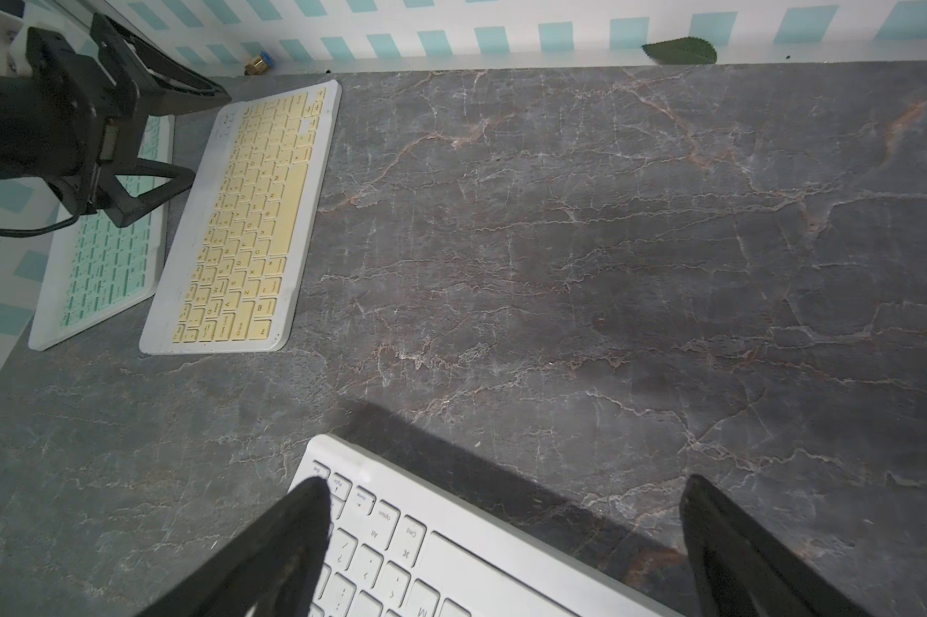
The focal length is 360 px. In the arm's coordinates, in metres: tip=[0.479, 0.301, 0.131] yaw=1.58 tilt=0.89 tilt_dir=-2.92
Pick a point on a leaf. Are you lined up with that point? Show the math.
Leaf: pixel (680, 51)
Spot straight below the gripper: (558, 485)
Offset right in the picture ≈ 0.112 m
Offset up in the picture ≈ 0.295 m
Picture right, in the arm's axes = (cos(yaw), sin(yaw)) = (cos(1.58), sin(1.58)) = (-0.009, 1.000)
Picture up, in the arm's axes = (-sin(yaw), cos(yaw)) = (-1.000, -0.009)
Move = offset right × picture right + offset up × picture up = 0.112 × (-0.009, 1.000) + 0.295 × (-1.000, -0.009) = (-0.296, 0.109) m
Target = tip + move = (0.479, 0.301) + (-0.296, 0.109) = (0.183, 0.410) m
Distance to move = √((-0.296)² + 0.109²) = 0.315 m
Lined up (within 0.02 m)? 0.315 ≥ 0.02, so no
